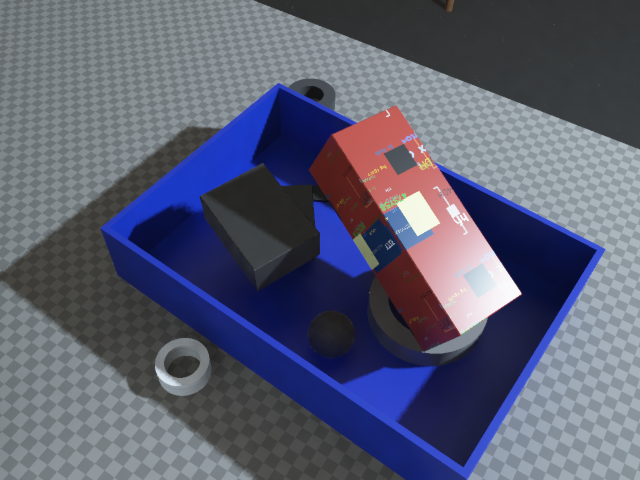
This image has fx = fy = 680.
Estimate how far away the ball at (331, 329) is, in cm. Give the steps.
Physical size ≈ 4.1 cm
Edges: (331, 311), (331, 358)
Apparent size = 358 − 311 = 47 px
Depth = focal length × physical size ÷ apparent size = 680 × 4.1 ÷ 47 = 59.3 cm
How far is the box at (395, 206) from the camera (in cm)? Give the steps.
Physical size ≈ 19.4 cm
Edges: (344, 129), (474, 325)
Apparent size = √((474 − 344)² + (325 − 129)²) = 235 px
Depth = focal length × physical size ÷ apparent size = 680 × 19.4 ÷ 235 = 56.1 cm
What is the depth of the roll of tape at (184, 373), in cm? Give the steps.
Physical size ≈ 5.1 cm
Edges: (176, 339), (190, 394)
Apparent size = √((190 − 176)² + (394 − 339)²) = 57 px
Depth = focal length × physical size ÷ apparent size = 680 × 5.1 ÷ 57 = 60.8 cm
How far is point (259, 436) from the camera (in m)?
0.584
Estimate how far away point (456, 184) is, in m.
0.677
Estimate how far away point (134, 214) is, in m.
0.646
